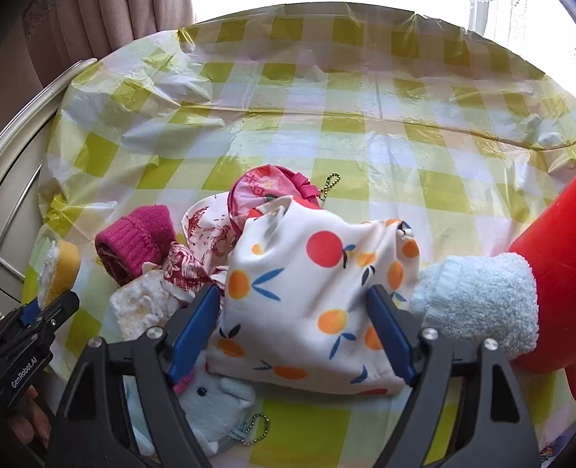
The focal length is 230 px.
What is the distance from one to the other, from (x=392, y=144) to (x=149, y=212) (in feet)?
0.862

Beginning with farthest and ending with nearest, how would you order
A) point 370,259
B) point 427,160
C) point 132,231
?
1. point 427,160
2. point 132,231
3. point 370,259

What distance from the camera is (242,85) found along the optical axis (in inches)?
12.52

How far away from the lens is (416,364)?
0.200ft

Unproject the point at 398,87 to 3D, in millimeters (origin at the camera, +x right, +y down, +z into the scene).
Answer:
(182, -241, 293)

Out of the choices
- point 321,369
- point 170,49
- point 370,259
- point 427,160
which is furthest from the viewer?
point 170,49

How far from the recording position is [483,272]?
0.304 ft

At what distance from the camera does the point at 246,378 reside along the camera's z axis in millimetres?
104

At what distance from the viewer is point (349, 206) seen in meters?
0.195

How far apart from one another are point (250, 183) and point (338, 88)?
25.9 cm

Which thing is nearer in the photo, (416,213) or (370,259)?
(370,259)

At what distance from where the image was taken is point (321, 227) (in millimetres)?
111

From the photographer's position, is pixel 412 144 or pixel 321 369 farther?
pixel 412 144

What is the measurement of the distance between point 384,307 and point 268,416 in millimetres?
104

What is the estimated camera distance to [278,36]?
30.3cm

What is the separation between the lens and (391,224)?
13.4 cm

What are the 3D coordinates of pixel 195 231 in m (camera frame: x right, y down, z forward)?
(-0.069, -0.001, 0.163)

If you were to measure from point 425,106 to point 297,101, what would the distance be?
20.3cm

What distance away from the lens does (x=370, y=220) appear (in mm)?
184

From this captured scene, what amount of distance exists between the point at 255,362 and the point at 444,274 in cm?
11.3

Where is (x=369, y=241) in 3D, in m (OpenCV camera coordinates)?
(0.045, 0.004, 0.122)

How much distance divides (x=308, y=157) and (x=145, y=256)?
185mm
